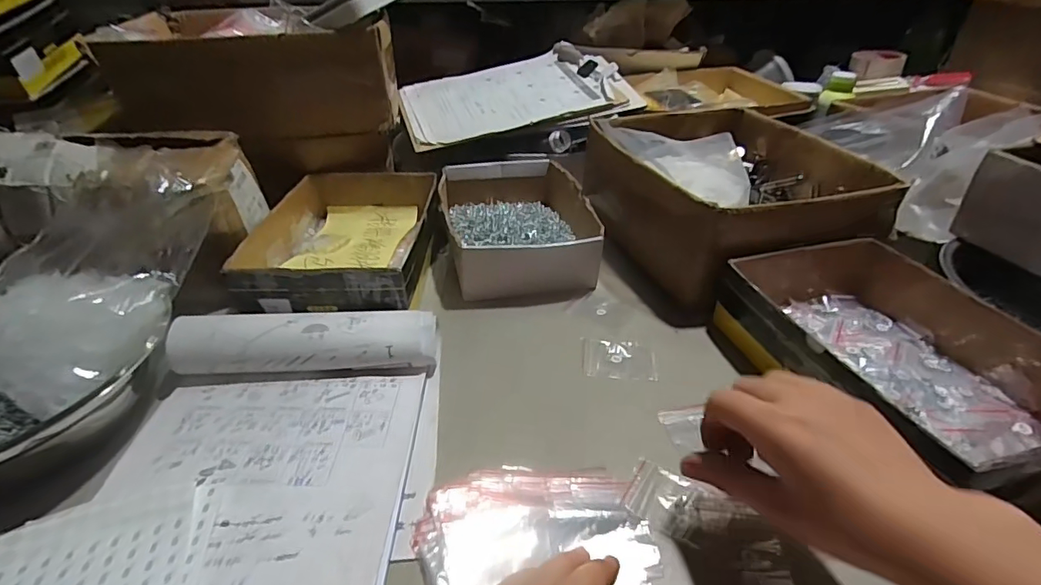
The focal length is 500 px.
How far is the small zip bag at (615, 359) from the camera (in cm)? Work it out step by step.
Edges: (582, 357), (655, 362)
Actual size ≈ 6.9 cm
Apparent size = sqrt((655 - 582)^2 + (362 - 357)^2) = 73 px
Distance = focal length * actual size / apparent size = 500 * 6.9 / 73 = 47.3 cm
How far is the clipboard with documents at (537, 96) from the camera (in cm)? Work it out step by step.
Edges: (402, 118), (617, 71)
Actual size ≈ 35.5 cm
Apparent size = sqrt((617 - 402)^2 + (118 - 71)^2) = 220 px
Distance = focal length * actual size / apparent size = 500 * 35.5 / 220 = 80.7 cm
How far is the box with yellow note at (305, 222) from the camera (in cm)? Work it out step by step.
Edges: (227, 258), (428, 253)
Actual size ≈ 23.3 cm
Apparent size = sqrt((428 - 227)^2 + (258 - 253)^2) = 201 px
Distance = focal length * actual size / apparent size = 500 * 23.3 / 201 = 58.0 cm
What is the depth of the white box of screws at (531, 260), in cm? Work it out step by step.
Edges: (446, 228), (604, 228)
Actual size ≈ 20.4 cm
Apparent size = 604 - 446 = 158 px
Distance = focal length * actual size / apparent size = 500 * 20.4 / 158 = 64.6 cm
